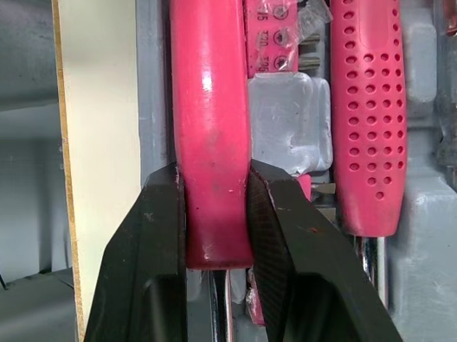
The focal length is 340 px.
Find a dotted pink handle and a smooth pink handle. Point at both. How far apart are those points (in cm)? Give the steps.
Dotted pink handle: at (363, 85), depth ≈ 10.1 cm
Smooth pink handle: at (209, 66), depth ≈ 8.9 cm
Gap across the image ≈ 4.7 cm
Depth gap = 10.1 - 8.9 = 1.2 cm
Straight-line distance = √(gap across the image² + depth gap²) = √(4.7² + 1.2²) = 4.9 cm
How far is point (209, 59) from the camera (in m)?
0.089
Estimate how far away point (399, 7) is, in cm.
10.3
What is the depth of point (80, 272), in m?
0.130
